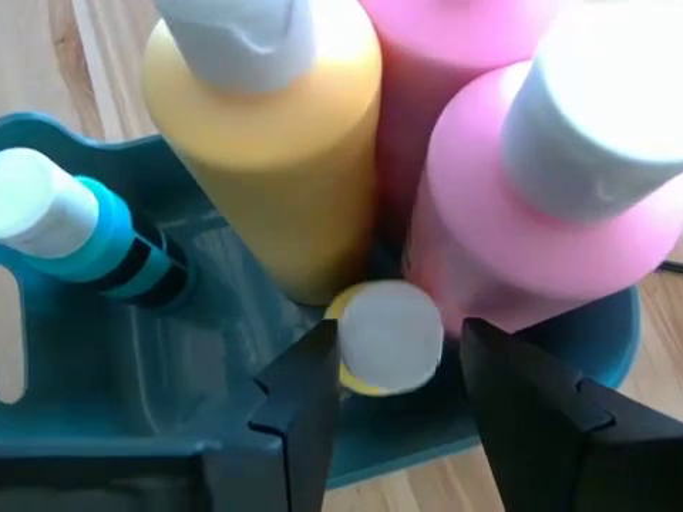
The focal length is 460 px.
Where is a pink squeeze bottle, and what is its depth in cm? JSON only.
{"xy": [572, 135], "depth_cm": 5.9}
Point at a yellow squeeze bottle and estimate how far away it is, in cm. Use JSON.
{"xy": [262, 66], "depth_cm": 7.8}
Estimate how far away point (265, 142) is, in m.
0.09
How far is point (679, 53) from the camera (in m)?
0.06
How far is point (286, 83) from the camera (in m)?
0.08
